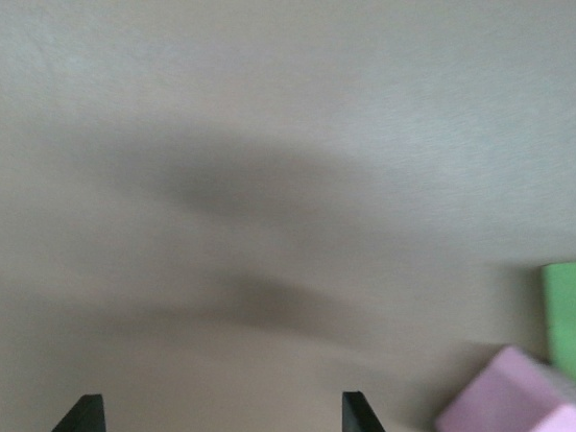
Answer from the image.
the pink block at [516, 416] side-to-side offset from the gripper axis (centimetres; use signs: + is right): 12.9
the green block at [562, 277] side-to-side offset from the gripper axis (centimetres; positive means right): 17.0
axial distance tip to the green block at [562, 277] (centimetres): 4.3
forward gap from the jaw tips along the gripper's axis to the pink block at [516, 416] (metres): 0.011
